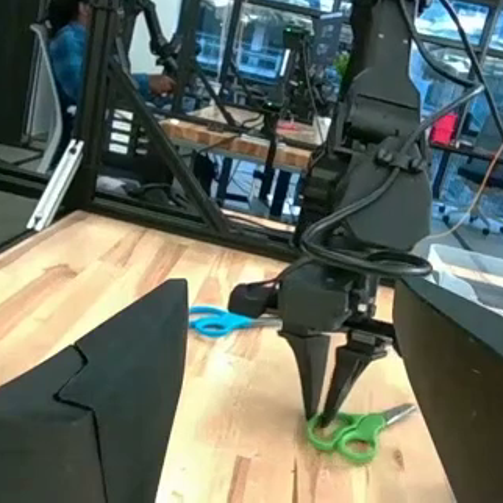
Question: Determine if the green scissors @ (363, 427) sits right or left of the blue scissors @ (214, 325) in the picture.
Answer: Right

Question: To be placed on the blue scissors @ (214, 325), does the green scissors @ (363, 427) have to go down or up in the frame?
Answer: Up

